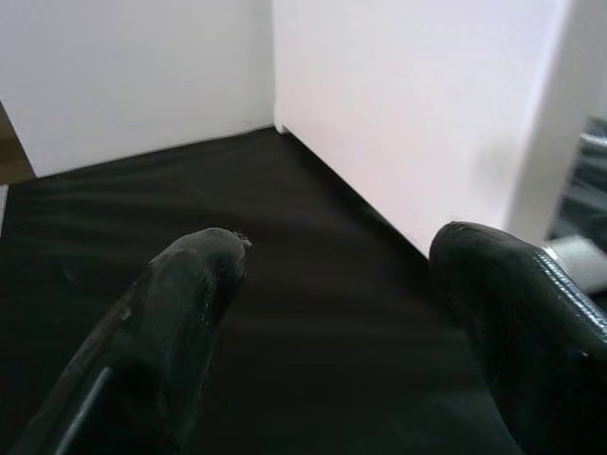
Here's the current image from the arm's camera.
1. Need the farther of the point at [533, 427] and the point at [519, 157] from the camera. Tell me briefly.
The point at [519, 157] is the more distant one.
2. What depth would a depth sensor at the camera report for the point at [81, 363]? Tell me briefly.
I'd estimate 58 mm.
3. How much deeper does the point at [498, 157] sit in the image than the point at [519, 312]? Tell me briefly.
The gap is 179 mm.
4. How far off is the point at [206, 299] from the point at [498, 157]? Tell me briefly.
Just about 229 mm.
